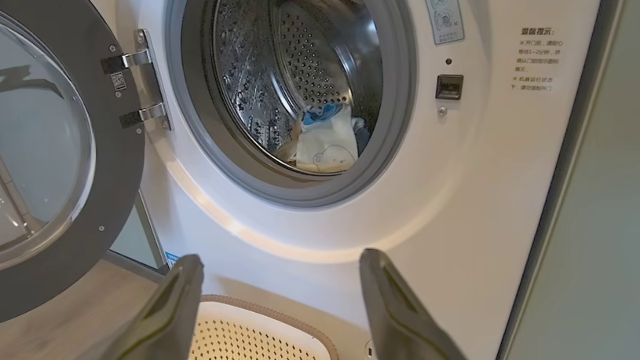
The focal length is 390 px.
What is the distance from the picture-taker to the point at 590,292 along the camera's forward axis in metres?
0.371

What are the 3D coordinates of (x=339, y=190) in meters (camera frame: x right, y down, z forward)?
(0.023, 0.014, 0.477)

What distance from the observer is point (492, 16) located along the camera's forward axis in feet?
1.018

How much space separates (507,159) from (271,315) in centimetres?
39.2

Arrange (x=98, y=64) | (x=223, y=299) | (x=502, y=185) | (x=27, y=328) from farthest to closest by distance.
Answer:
(x=27, y=328), (x=223, y=299), (x=98, y=64), (x=502, y=185)

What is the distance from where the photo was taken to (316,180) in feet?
1.689

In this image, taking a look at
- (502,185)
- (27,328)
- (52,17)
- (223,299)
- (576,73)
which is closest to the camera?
(576,73)

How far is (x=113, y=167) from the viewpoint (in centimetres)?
50.3

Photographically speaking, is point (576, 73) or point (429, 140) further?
point (429, 140)

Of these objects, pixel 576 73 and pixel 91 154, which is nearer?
pixel 576 73

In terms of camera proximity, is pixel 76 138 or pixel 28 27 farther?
pixel 76 138

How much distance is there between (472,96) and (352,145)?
0.943ft

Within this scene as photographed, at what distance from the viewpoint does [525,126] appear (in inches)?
13.18

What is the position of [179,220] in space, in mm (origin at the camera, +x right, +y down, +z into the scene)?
(-246, 71, 647)

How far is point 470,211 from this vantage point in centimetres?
39.0

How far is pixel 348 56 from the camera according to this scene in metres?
0.780

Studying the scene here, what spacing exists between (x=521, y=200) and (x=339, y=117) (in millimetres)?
328

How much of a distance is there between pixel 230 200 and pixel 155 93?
18.7 centimetres

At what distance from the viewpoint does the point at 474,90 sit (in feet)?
1.164

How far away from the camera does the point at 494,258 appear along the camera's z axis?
40.1 centimetres

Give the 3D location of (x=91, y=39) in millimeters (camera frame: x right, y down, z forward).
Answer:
(-276, -170, 449)

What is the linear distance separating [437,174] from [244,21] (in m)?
0.462

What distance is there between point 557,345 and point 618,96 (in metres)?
0.266
